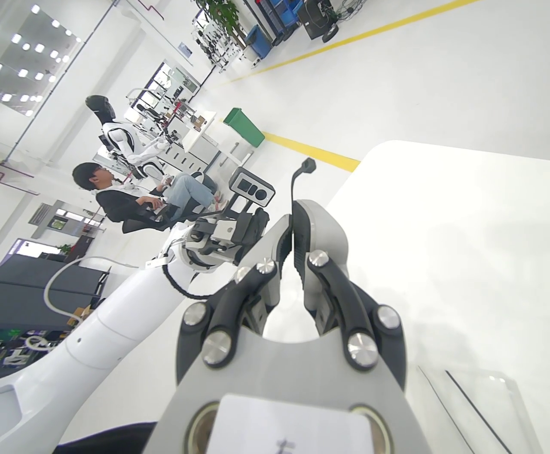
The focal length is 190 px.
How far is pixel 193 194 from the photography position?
2.104 meters

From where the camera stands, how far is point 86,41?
474.5 cm

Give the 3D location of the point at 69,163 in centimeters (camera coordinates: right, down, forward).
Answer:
(-579.8, -128.3, 500.5)

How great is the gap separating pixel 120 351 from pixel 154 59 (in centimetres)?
781.8

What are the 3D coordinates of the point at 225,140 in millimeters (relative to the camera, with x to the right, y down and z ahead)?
(-1227, -1343, 3566)

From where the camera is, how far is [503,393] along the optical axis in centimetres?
20.2

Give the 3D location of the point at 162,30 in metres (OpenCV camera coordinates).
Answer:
(-3.536, -4.979, 5.253)

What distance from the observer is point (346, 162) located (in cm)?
143.5

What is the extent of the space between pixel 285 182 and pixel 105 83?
6.706 metres

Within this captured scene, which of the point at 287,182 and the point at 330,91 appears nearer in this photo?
the point at 287,182

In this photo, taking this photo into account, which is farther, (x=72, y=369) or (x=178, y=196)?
(x=178, y=196)

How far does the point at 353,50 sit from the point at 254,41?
3.377m

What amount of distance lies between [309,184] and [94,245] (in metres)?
6.493

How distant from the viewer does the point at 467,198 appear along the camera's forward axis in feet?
1.003

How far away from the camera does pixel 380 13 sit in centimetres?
215.7

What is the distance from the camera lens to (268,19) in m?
4.072

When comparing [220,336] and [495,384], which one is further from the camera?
[495,384]

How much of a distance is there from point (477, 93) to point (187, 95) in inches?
275.86

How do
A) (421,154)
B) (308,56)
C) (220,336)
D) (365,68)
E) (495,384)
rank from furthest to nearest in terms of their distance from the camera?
(308,56) → (365,68) → (421,154) → (495,384) → (220,336)

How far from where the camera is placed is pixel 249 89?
4098mm

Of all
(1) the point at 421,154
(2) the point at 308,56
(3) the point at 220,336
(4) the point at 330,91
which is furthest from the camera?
(2) the point at 308,56

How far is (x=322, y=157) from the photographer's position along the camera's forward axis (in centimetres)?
162.9

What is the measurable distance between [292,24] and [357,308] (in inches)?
215.04
